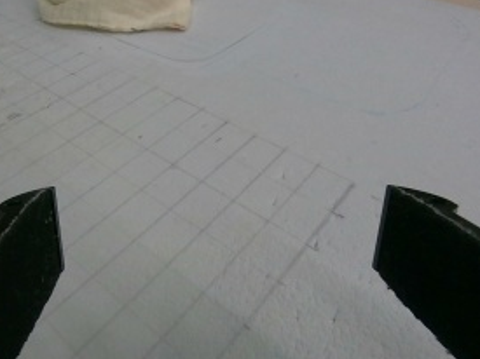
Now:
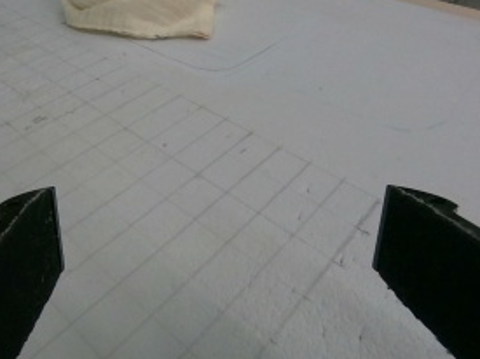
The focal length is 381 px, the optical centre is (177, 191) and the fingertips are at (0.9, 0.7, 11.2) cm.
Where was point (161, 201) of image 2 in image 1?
[137, 192]
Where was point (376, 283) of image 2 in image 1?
[350, 266]
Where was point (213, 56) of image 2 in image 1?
[189, 47]
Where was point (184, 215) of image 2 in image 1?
[159, 205]
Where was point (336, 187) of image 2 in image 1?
[310, 172]
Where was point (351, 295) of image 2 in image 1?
[325, 278]
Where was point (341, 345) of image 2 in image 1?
[314, 328]
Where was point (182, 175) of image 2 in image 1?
[157, 166]
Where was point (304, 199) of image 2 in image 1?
[279, 185]
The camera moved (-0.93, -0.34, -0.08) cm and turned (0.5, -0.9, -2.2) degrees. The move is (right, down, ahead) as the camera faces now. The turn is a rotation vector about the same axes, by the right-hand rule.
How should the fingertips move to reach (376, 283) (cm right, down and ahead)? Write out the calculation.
In image 1: (350, 266)
Lens distortion: small
With the camera's turn undone = (350, 266) rotated by (-0.5, 0.9, 2.2) degrees = (354, 277)
Parallax in x = 354 − 376 = -22 px
Pixels from centre = 354 − 177 = 177 px
Depth = (focal length × move right − pixels from centre × move ahead) ÷ parallax = (381 × (-0.93) − 177 × (-0.08)) ÷ (-22) = (-354.33 − (-14.16)) ÷ (-22) = -340.17 ÷ (-22) = 15.5 cm
Right of the camera = (x − centre x) × depth ÷ focal length = (376 − 177) × 15.5 ÷ 381 = 8.1 cm
Down from the camera = (y − centre y) × depth ÷ focal length = (283 − 191) × 15.5 ÷ 381 = 3.7 cm
Offset = (right, down, depth) − fingertips = (8.1, 3.7, 15.5) − (0.9, 0.7, 11.2) = (7.2, 3.0, 4.3) cm
Between the fingers? no
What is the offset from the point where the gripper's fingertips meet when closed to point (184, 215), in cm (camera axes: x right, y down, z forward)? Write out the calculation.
In image 1: (159, 205)
Lens distortion: small
With the camera's turn undone = (159, 205) rotated by (-0.5, 0.9, 2.2) degrees = (164, 208)
Parallax in x = 164 − 184 = -20 px
Pixels from centre = 164 − 177 = -13 px
Depth = (focal length × move right − pixels from centre × move ahead) ÷ parallax = (381 × (-0.93) − (-13) × (-0.08)) ÷ (-20) = (-354.33 − 1.04) ÷ (-20) = -355.37 ÷ (-20) = 17.8 cm
Right of the camera = (x − centre x) × depth ÷ focal length = (184 − 177) × 17.8 ÷ 381 = 0.3 cm
Down from the camera = (y − centre y) × depth ÷ focal length = (215 − 191) × 17.8 ÷ 381 = 1.1 cm
Offset = (right, down, depth) − fingertips = (0.3, 1.1, 17.8) − (0.9, 0.7, 11.2) = (-0.6, 0.4, 6.6) cm
Between the fingers? no
